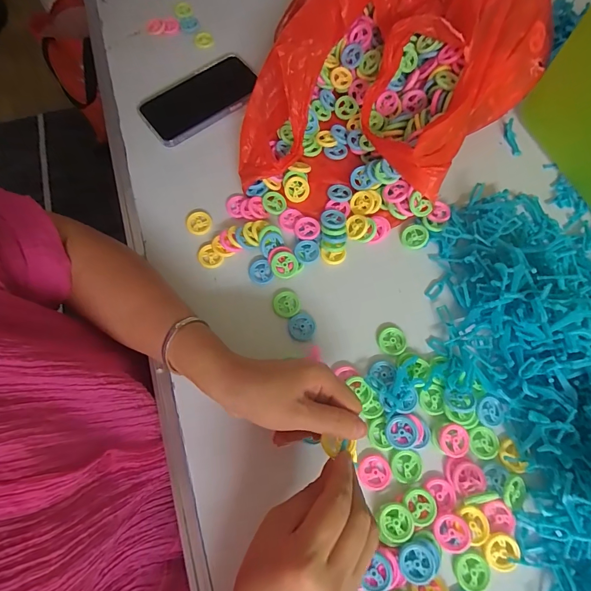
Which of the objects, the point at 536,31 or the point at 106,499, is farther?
the point at 536,31

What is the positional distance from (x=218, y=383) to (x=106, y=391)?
99 mm

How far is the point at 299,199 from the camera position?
0.44 metres

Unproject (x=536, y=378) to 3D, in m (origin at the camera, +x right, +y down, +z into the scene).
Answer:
(0.235, 0.081, 0.350)

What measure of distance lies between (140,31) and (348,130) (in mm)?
373

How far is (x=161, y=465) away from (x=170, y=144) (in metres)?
0.38

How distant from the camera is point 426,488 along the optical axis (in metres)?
0.33

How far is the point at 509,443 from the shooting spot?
1.116 ft

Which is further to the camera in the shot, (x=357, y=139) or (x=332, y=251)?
(x=357, y=139)

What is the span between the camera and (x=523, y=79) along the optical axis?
0.43 m

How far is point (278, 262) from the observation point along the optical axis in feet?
1.29

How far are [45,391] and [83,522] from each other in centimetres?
9.9

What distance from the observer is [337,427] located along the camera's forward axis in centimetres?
28.2

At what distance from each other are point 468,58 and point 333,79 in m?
0.16

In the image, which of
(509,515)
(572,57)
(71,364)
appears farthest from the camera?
(572,57)

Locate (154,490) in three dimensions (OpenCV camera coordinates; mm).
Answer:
(-134, 186, 343)

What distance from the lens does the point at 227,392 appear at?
290 mm

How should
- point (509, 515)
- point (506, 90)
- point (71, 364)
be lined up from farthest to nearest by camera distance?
1. point (506, 90)
2. point (509, 515)
3. point (71, 364)

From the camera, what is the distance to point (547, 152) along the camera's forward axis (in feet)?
1.50

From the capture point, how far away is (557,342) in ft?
1.10

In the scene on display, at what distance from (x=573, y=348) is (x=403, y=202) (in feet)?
0.71

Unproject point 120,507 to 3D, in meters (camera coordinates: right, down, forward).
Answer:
(-0.144, 0.176, 0.297)

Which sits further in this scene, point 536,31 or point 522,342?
point 536,31
